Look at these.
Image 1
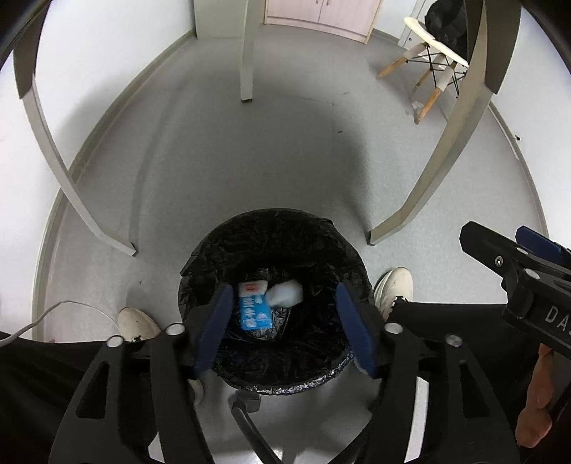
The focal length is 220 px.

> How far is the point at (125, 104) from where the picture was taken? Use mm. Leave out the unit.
663
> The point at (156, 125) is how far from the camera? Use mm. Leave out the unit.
636
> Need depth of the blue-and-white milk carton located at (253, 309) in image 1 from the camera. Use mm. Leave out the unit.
432
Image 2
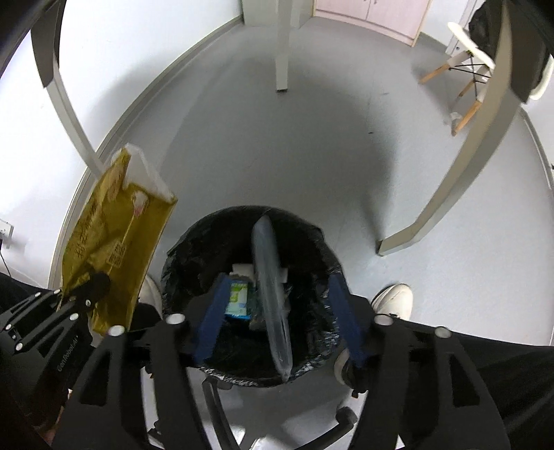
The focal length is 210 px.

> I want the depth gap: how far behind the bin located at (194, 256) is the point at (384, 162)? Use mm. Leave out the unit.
304
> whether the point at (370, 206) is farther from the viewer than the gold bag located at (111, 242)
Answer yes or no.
yes
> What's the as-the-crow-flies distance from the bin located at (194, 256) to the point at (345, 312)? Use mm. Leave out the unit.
256
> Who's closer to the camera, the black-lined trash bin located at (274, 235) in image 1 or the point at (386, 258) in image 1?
black-lined trash bin located at (274, 235) in image 1
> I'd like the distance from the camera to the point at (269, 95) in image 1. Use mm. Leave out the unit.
726
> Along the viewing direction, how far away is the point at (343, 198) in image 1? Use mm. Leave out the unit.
607
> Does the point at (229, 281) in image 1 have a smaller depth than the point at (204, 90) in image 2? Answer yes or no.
yes
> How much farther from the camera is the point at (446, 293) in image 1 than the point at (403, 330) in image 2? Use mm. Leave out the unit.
481
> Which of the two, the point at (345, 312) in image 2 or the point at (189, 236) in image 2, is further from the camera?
point at (189, 236) in image 2
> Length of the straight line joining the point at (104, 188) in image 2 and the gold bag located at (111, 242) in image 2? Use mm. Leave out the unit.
45
